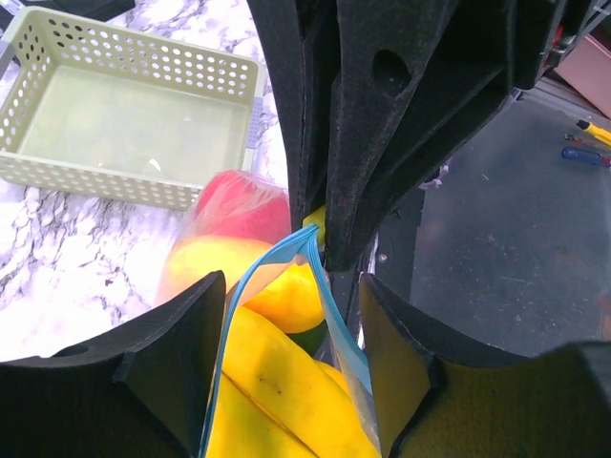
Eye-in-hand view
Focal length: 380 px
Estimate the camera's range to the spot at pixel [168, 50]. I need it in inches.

Roughly 19.1 inches.

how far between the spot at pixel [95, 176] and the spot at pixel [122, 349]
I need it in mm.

391 millimeters or so.

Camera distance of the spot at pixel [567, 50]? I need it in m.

It's roughly 0.100 meters from the lens.

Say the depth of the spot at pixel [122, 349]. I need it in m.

Roughly 0.075 meters.

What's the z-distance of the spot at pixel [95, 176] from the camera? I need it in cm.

Its depth is about 40.4 centimeters.

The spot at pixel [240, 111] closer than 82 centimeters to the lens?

yes

